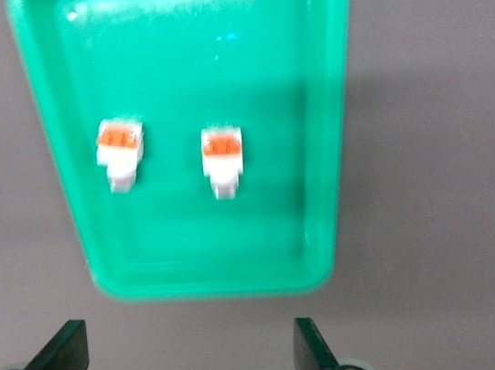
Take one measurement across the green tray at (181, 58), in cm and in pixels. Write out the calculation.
Actual span: about 26.5 cm
Edges: (48, 142), (340, 142)
Span in pixels = 340 - 48 = 292 px
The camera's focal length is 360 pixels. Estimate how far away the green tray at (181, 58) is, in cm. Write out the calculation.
Distance from the camera = focal length * actual span / span in pixels = 360 * 26.5 / 292 = 32.7 cm
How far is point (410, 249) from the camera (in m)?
0.40
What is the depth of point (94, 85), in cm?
33.0
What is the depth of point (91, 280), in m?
0.44
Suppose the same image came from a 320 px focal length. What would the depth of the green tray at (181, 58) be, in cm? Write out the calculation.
Distance from the camera = focal length * actual span / span in pixels = 320 * 26.5 / 292 = 29.0 cm
